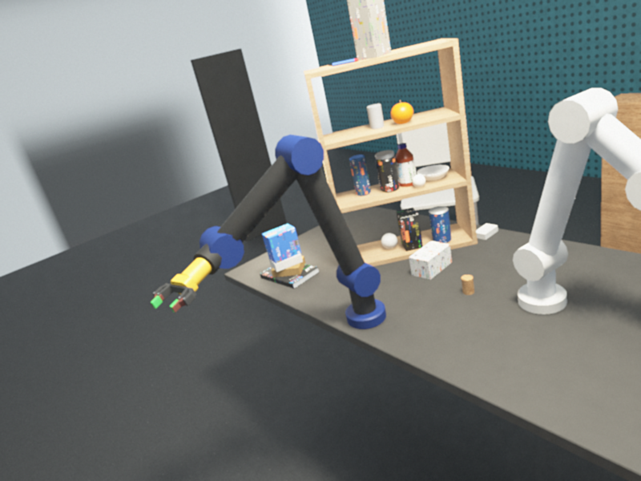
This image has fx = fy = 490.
How far away does the box at 409,228 sit from the point where this was shot? -> Approx. 1.69 m
What is the distance between the camera and the jar at 387,171? -> Approx. 1.63 m
Let me know the depth of the cylinder at 375,116. -> Approx. 1.57 m
Say the depth of the bottle at 405,165. -> Approx. 1.64 m
